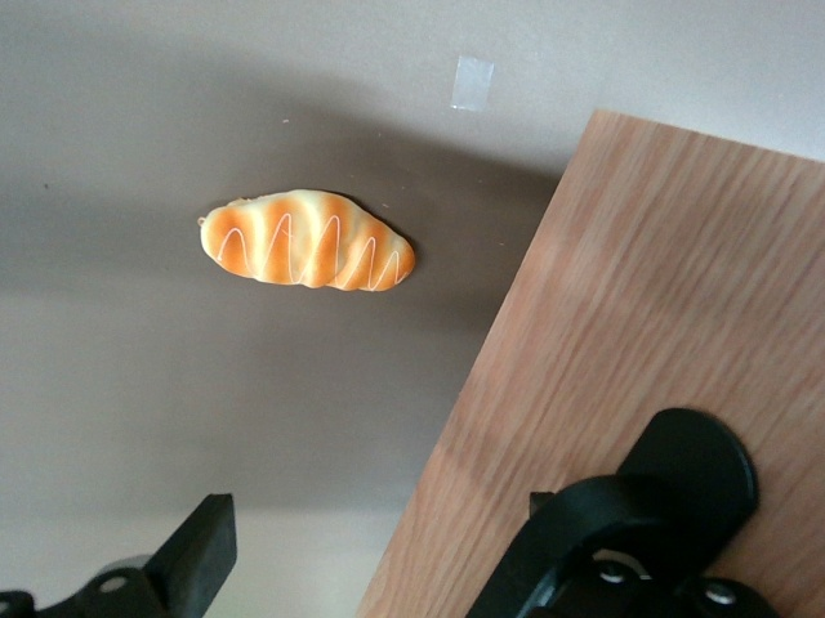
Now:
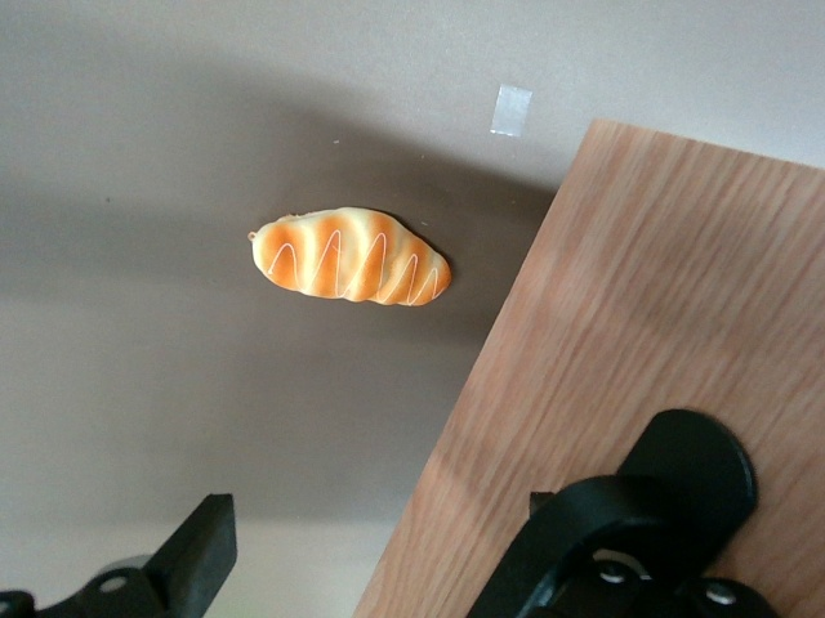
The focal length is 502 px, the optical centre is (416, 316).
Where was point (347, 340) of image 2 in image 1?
[311, 327]
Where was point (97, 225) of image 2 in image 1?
[37, 213]
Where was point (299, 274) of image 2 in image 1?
[250, 260]
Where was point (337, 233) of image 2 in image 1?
[287, 217]
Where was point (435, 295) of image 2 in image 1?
[398, 280]
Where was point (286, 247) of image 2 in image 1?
[234, 232]
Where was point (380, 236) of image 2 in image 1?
[334, 219]
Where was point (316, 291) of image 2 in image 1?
[269, 277]
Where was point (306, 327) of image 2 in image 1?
[267, 315]
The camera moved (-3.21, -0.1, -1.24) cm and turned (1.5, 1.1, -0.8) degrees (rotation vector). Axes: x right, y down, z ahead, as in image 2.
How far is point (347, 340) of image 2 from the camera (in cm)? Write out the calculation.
Match in image 1: (311, 327)
Lens distortion: small
Corrected for the turn = (311, 327) rotated by (-1.5, -1.1, 0.8) degrees = (301, 339)
Disparity in x = 301 - 347 = -46 px
Pixels from centre = 301 - 416 = -115 px
Depth = (focal length · move right - pixels from centre · move ahead) / disparity = (502 · (-3.21) - (-115) · (-1.24)) / (-46) = (-1611.42 - 142.6) / (-46) = -1754.02 / (-46) = 38.1 cm
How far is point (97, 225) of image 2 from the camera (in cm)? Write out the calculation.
Match in image 1: (37, 213)
Lens distortion: small
Corrected for the turn = (37, 213) rotated by (-1.5, -1.1, 0.8) degrees = (25, 220)
Disparity in x = 25 - 97 = -72 px
Pixels from centre = 25 - 416 = -391 px
Depth = (focal length · move right - pixels from centre · move ahead) / disparity = (502 · (-3.21) - (-391) · (-1.24)) / (-72) = (-1611.42 - 484.84) / (-72) = -2096.26 / (-72) = 29.1 cm
